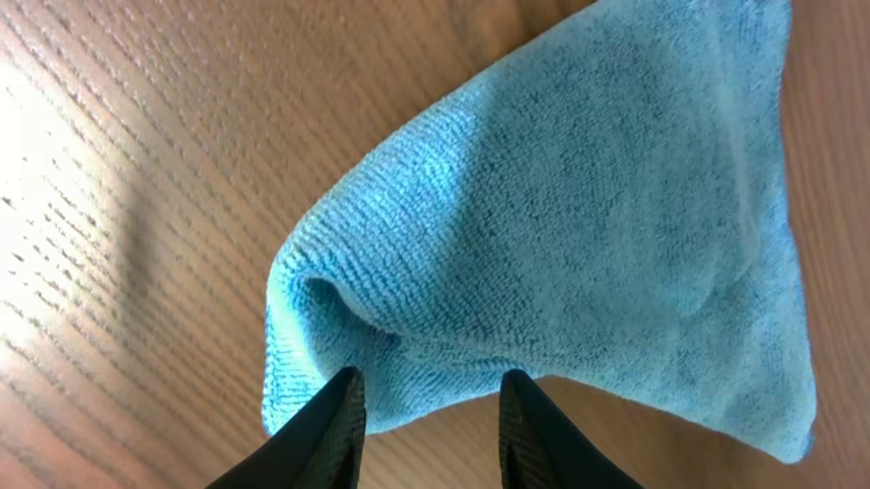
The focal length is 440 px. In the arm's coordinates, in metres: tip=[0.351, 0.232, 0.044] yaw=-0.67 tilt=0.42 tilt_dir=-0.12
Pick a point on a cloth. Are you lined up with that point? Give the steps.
Cloth: pixel (551, 237)
Spot straight below the gripper: (398, 357)
Offset right in the image ≈ 0.043 m
Offset up in the image ≈ 0.030 m
Image right, in the arm's axes = (cos(yaw), sin(yaw)) = (cos(-0.67), sin(-0.67)) = (0.784, -0.621)
Image up, in the arm's axes = (-sin(yaw), cos(yaw)) = (0.621, 0.784)
Move = offset right × image right + offset up × image up = 0.043 × (0.784, -0.621) + 0.030 × (0.621, 0.784) = (0.052, -0.003) m
New position = tip + move = (0.351, 0.232) + (0.052, -0.003) = (0.403, 0.229) m
Distance to move = √(0.052² + (-0.003)²) = 0.052 m
Lined up (within 0.02 m)? 0.052 ≥ 0.02, so no
